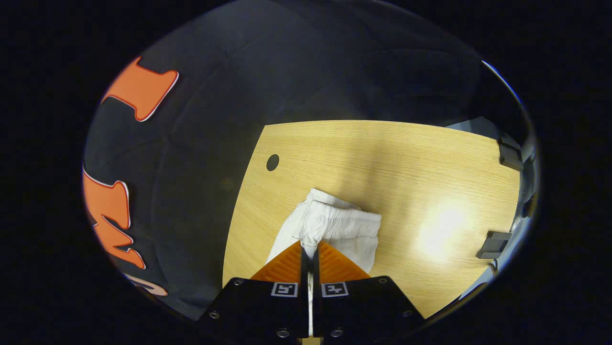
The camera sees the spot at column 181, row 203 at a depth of 29 centimetres.
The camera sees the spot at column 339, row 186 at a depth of 29 centimetres.
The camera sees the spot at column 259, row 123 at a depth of 44 centimetres.
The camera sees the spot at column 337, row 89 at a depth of 45 centimetres.
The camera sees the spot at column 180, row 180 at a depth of 27 centimetres.
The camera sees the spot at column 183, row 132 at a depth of 24 centimetres.
